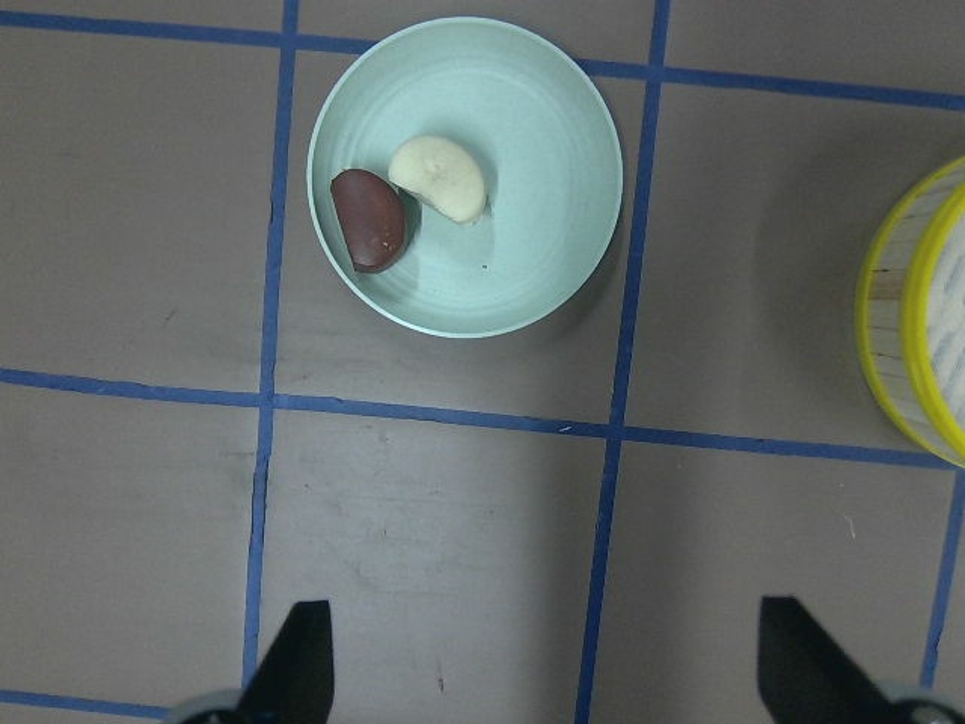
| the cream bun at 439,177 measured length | 6.3 cm |
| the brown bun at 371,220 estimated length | 6.3 cm |
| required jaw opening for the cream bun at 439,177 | 4.2 cm |
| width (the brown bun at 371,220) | 4.1 cm |
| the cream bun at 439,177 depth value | 42.7 cm |
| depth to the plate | 46.5 cm |
